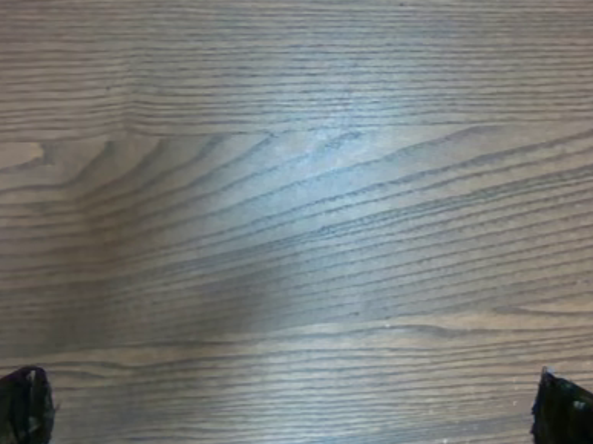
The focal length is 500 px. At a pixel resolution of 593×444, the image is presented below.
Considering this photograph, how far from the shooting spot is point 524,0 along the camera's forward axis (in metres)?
0.321

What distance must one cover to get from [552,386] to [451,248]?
23.5 centimetres

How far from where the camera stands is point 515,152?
1.062ft

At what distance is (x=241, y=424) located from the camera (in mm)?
307

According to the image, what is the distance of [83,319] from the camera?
293 mm

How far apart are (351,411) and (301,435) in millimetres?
35

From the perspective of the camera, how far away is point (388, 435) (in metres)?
0.319

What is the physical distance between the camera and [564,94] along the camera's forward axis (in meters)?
0.327

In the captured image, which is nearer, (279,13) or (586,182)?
(279,13)

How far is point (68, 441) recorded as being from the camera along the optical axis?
0.965 ft

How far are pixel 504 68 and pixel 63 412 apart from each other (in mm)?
347

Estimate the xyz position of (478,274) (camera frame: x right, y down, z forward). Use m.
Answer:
(0.119, 0.034, 0.323)

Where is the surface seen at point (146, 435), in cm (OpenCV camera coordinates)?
(-9.0, 12.9, 30.0)

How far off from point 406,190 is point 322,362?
4.74 inches

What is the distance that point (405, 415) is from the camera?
32.0 centimetres

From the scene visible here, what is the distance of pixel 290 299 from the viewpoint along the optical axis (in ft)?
1.011

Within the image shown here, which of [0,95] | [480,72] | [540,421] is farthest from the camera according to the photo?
[480,72]

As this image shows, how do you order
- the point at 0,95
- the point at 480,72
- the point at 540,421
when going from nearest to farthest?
1. the point at 540,421
2. the point at 0,95
3. the point at 480,72

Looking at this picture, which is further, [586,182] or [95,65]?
[586,182]

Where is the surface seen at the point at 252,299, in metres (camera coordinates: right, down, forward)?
(-0.027, 0.047, 0.305)

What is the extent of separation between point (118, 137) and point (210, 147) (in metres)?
0.053

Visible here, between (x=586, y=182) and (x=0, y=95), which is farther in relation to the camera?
(x=586, y=182)

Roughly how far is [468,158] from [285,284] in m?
0.142
